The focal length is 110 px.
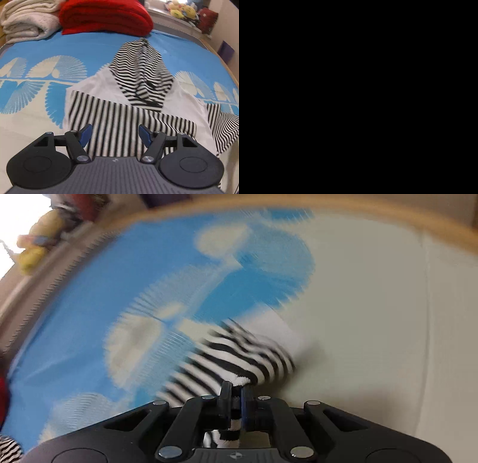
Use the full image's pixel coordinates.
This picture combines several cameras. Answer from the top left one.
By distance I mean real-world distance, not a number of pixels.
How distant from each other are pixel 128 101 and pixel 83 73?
0.191 m

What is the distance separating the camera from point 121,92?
1.104 feet

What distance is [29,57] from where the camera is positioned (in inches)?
16.11

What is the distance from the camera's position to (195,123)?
0.969 ft

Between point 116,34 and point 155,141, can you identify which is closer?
point 155,141

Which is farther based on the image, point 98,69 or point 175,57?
point 175,57

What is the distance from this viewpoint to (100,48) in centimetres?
48.0

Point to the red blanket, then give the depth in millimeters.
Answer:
(104, 16), 488 millimeters

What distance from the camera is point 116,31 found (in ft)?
1.924

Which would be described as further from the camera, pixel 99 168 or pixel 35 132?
pixel 35 132

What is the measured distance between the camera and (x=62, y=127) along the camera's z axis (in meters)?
0.258

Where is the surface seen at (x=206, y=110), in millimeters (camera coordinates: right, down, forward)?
(358, 48, 330)

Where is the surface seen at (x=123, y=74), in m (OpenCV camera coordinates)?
(0.024, -0.087, 0.383)

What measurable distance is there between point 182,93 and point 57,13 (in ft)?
2.701

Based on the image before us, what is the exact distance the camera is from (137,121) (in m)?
0.284

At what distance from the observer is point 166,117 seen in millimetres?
297

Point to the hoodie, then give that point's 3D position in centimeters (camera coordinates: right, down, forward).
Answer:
(131, 119), at (3.9, 5.5, 28.7)

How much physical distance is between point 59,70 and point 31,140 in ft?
0.883

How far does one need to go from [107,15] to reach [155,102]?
0.528m
